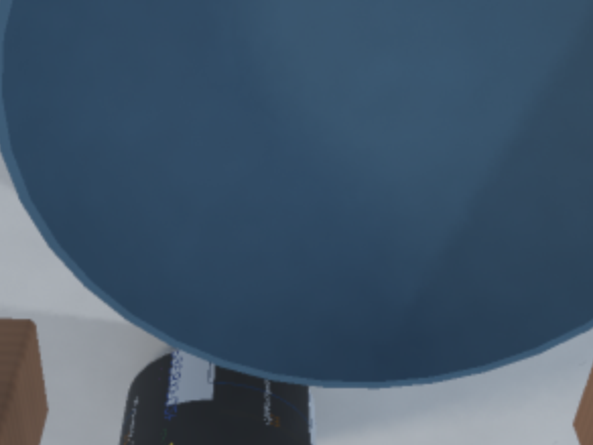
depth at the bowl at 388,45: 26.1 cm.
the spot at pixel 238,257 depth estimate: 28.5 cm.
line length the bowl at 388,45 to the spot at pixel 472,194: 5.7 cm.
